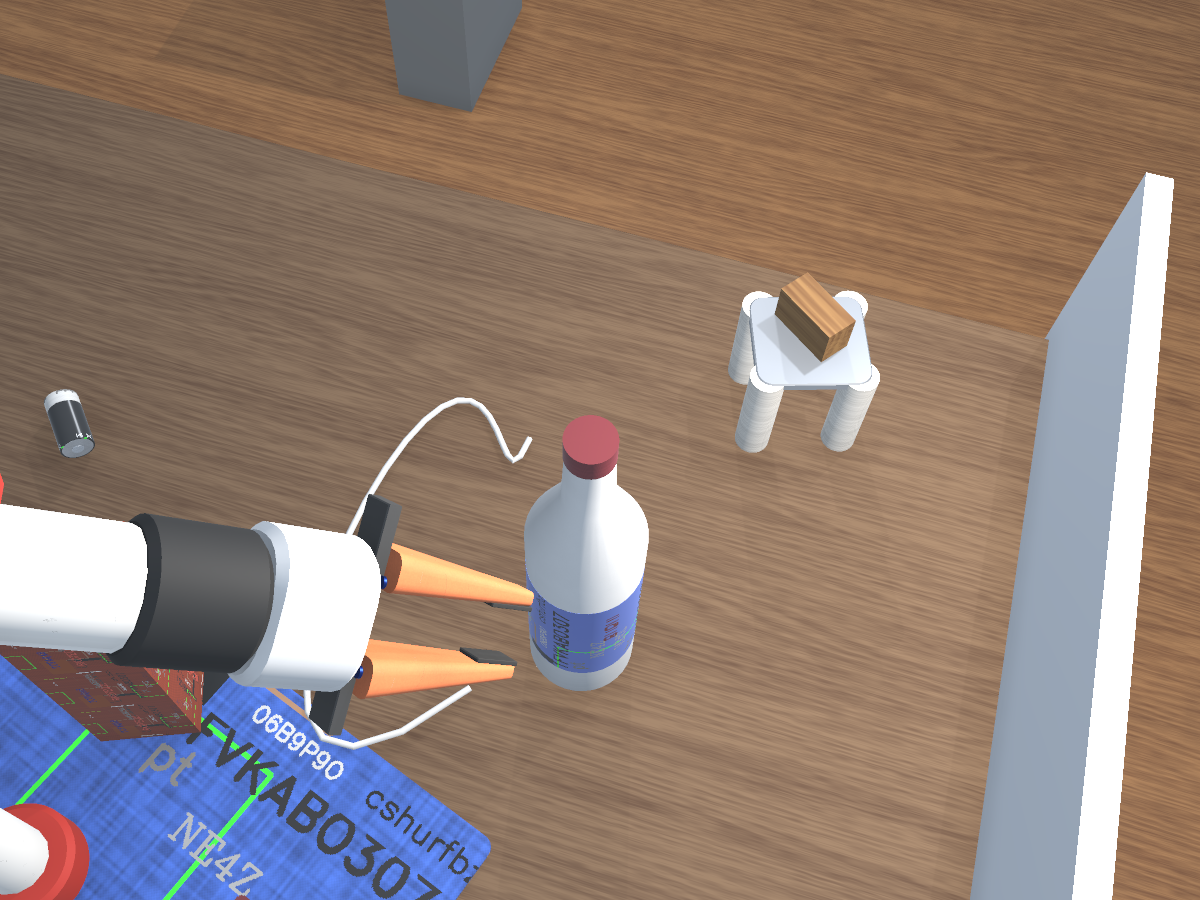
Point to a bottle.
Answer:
(585, 563)

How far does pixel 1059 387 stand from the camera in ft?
3.175

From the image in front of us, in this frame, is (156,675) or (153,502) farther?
(153,502)

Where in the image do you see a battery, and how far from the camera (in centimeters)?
(69, 423), 95.3 centimeters

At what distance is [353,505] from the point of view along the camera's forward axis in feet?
3.131

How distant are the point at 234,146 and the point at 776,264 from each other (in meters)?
1.182

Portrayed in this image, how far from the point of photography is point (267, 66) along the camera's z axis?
2317 millimetres

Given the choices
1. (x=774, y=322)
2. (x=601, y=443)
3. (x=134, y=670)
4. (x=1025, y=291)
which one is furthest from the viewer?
(x=1025, y=291)

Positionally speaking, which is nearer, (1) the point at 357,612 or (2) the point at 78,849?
(1) the point at 357,612

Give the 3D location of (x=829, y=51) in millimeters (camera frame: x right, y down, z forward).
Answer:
(447, -777, 2382)

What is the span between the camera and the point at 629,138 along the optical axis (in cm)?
225.5

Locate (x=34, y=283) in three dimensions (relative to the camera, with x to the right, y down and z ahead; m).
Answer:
(-0.486, -0.143, 1.049)

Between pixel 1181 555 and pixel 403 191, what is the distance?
1.369 meters

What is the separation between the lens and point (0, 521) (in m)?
0.368

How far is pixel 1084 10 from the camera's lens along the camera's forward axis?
8.074 ft

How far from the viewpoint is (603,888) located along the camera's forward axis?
82.0 cm

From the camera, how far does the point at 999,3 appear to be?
2.463 m

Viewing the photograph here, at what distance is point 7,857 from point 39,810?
0.226 ft

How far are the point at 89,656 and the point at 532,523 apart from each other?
0.271 m
